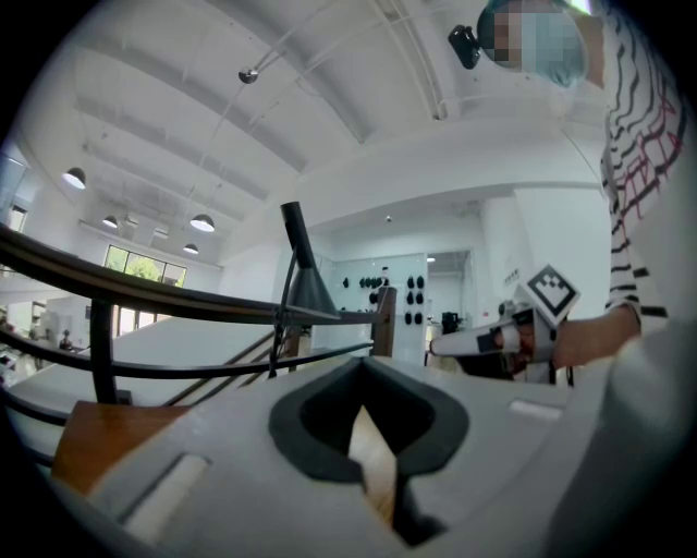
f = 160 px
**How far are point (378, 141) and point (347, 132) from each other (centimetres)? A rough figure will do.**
roughly 49 centimetres

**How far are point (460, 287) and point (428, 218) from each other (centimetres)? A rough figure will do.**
roughly 401 centimetres

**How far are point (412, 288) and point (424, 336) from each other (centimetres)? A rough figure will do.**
roughly 104 centimetres

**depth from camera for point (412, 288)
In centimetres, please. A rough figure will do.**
roughly 346 centimetres

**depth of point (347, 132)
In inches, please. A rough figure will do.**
roughly 81 inches

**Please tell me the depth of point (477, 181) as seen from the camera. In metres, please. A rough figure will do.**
roughly 1.23 metres

